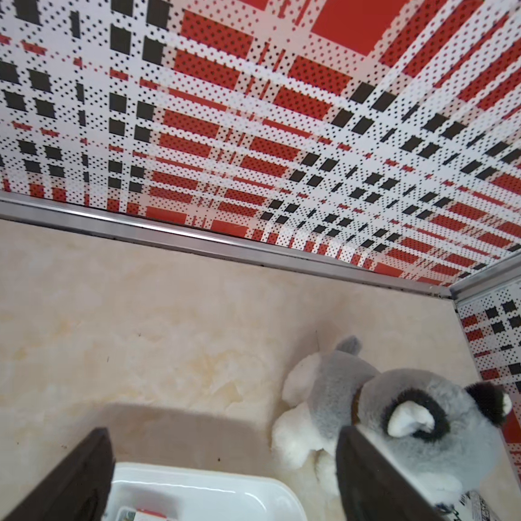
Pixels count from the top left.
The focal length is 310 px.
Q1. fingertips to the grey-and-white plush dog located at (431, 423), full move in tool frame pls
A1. right by 16.5 cm; down by 12.3 cm; forward by 10.2 cm

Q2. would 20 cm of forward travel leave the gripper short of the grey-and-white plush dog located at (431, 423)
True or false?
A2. false

